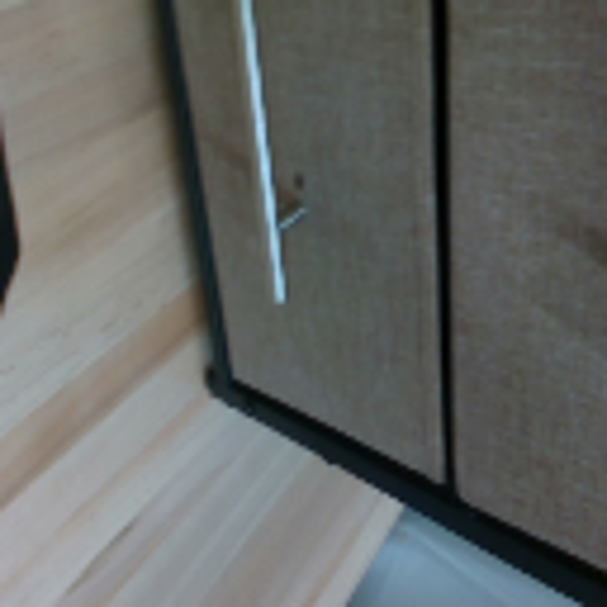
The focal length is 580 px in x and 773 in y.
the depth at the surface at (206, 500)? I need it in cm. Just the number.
56.6

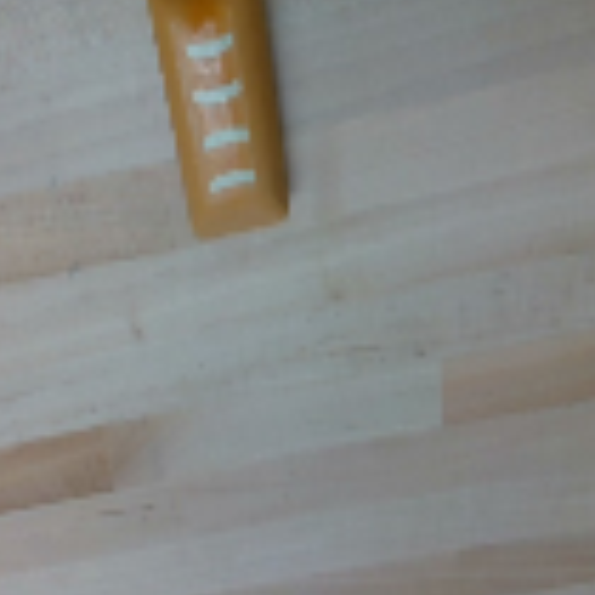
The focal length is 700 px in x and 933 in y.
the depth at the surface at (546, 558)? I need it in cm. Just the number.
43.5

